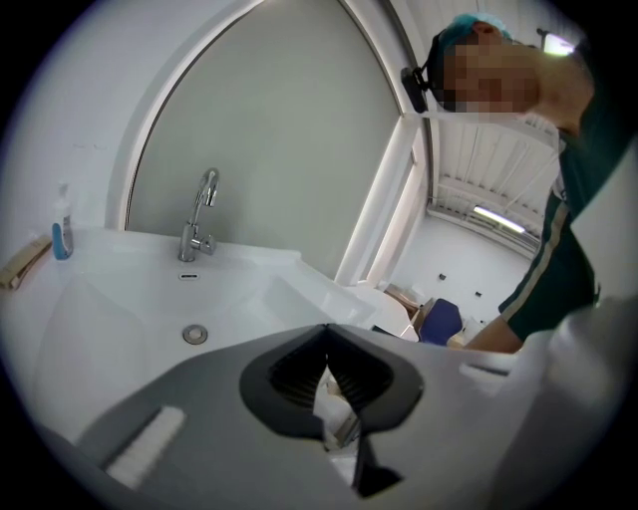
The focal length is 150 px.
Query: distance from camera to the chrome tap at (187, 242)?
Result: around 32.4 cm
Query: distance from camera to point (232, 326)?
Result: around 38.2 cm
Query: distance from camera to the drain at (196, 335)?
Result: around 29.5 cm
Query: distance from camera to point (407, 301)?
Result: around 172.1 cm
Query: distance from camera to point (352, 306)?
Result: around 54.3 cm
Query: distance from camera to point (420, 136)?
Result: around 137.3 cm
